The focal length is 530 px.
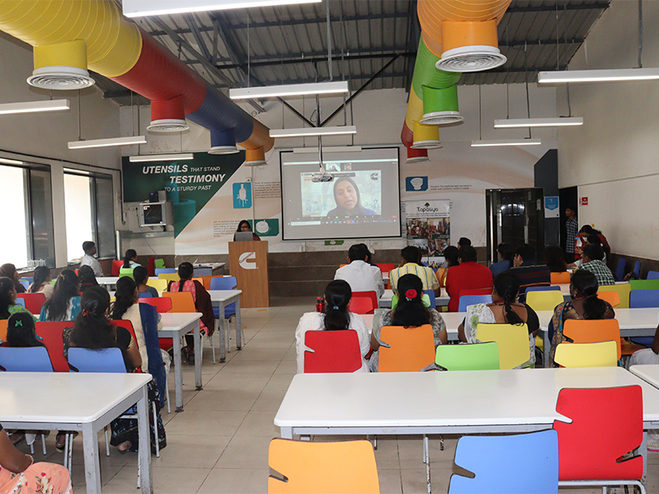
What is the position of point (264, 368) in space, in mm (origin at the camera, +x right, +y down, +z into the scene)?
(-742, 1375, 5996)

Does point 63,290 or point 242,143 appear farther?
point 242,143

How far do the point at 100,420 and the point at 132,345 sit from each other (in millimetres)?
1067

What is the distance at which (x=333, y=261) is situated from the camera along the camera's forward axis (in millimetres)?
11839

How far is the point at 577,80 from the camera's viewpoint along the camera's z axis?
5.78m

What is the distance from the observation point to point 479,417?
231 centimetres

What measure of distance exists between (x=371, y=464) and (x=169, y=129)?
4845 millimetres

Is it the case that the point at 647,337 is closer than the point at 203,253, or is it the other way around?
the point at 647,337

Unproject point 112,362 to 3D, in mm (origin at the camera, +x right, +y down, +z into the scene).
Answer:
(-1395, 744, 3389)

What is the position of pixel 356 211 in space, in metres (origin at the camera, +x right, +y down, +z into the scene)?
(0.59, -0.79, 11.73)

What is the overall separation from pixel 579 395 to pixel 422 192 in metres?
9.57

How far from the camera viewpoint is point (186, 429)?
4.25 meters

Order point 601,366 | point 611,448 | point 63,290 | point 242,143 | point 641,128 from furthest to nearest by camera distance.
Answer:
point 242,143 > point 641,128 > point 63,290 > point 601,366 > point 611,448

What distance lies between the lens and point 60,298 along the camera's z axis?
14.7ft

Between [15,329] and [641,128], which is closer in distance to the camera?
[15,329]

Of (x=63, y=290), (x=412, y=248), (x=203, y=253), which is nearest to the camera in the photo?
(x=63, y=290)

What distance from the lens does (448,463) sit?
353 cm

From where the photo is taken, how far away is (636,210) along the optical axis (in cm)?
786

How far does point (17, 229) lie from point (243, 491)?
7.75 meters

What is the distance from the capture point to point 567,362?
3.06m

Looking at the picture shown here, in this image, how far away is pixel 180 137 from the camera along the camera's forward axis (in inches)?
469

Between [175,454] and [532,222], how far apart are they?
389 inches

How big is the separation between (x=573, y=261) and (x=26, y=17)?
9.74m
